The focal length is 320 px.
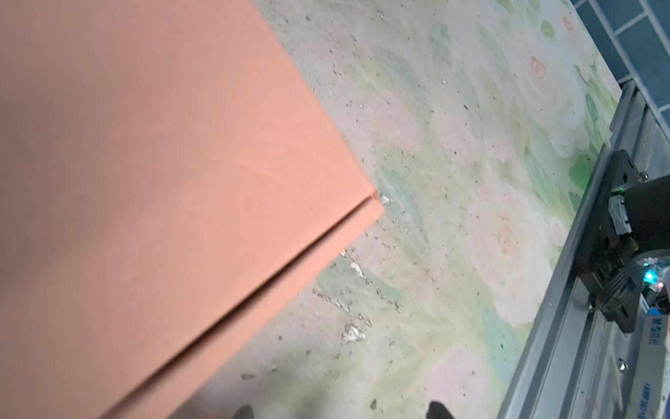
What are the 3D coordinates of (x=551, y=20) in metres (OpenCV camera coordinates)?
(0.252, -0.204, 0.386)

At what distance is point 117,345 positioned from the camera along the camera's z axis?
0.210 feet

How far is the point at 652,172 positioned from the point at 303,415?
0.52 m

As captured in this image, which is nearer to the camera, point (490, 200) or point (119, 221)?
point (119, 221)

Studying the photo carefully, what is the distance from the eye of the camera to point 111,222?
0.07m

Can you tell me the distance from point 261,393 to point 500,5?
0.38 meters

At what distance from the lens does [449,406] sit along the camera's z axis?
15.2 cm

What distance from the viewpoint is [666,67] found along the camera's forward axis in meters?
0.47

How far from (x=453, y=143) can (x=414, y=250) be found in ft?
0.28

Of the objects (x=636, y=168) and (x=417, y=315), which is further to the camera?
(x=636, y=168)

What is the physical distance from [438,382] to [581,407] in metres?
0.13

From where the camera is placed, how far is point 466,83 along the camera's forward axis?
0.25 m

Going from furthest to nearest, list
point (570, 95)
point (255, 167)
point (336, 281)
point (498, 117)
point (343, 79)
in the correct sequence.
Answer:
point (570, 95) → point (498, 117) → point (343, 79) → point (336, 281) → point (255, 167)

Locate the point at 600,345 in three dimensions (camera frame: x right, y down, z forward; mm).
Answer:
(202, 97, 235)

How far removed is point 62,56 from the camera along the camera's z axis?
0.261ft

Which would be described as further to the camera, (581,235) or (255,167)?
(581,235)

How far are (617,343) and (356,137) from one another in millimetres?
261

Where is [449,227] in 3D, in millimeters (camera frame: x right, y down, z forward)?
(69, 11, 191)

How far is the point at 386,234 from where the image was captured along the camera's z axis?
0.542 feet

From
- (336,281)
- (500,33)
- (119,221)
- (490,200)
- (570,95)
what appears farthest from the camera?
(570,95)

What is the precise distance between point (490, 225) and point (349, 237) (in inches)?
5.92

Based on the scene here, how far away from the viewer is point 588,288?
251 millimetres

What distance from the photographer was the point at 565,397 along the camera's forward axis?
7.86 inches
